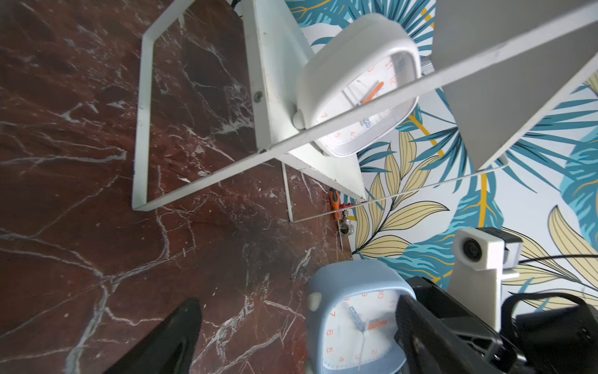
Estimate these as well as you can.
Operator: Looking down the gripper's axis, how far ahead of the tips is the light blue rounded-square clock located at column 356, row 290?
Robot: Something like 4.9 centimeters.
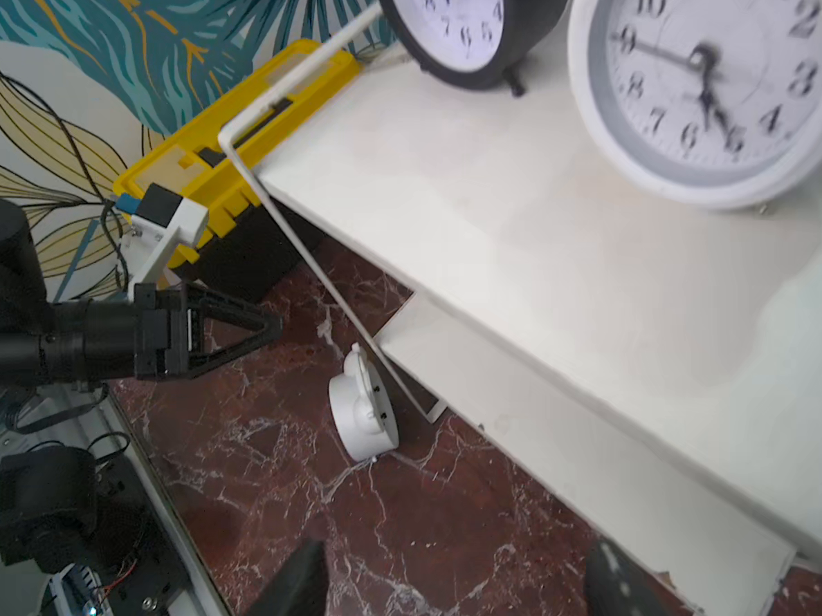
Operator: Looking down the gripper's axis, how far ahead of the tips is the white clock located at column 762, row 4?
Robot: Something like 7.0 centimeters.
